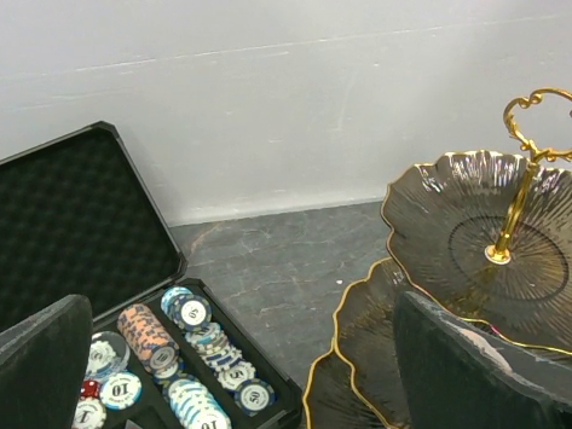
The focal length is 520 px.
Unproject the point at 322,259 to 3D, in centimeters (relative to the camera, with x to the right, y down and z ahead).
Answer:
(4.6, 5.9, 69.2)

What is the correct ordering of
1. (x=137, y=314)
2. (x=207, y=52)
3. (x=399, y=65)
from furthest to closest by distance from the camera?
(x=399, y=65) > (x=207, y=52) > (x=137, y=314)

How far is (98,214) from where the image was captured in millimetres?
595

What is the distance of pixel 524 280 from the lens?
338 millimetres

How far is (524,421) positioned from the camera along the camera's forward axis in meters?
0.080

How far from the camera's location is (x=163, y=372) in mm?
508

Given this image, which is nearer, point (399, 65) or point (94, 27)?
point (94, 27)

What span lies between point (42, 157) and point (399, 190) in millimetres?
417

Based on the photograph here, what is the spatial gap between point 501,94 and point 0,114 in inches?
26.13

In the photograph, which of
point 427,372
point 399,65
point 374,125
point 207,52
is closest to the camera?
point 427,372

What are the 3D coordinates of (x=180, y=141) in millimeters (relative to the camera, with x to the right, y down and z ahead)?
(-145, -99, 711)

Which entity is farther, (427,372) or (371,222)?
(371,222)

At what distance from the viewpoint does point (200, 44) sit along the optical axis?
25.03 inches

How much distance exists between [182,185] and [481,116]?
43.3cm

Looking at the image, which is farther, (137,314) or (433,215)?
(137,314)

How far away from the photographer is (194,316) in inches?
21.67

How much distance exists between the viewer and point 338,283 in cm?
65.7

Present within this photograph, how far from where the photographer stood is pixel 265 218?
76.2 cm

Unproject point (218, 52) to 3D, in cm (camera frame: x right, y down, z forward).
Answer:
(-8.5, -19.8, 64.6)

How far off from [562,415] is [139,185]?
586mm

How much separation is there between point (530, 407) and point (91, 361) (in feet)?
1.664

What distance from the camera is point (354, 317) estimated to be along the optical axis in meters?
0.438

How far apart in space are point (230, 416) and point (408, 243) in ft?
0.826
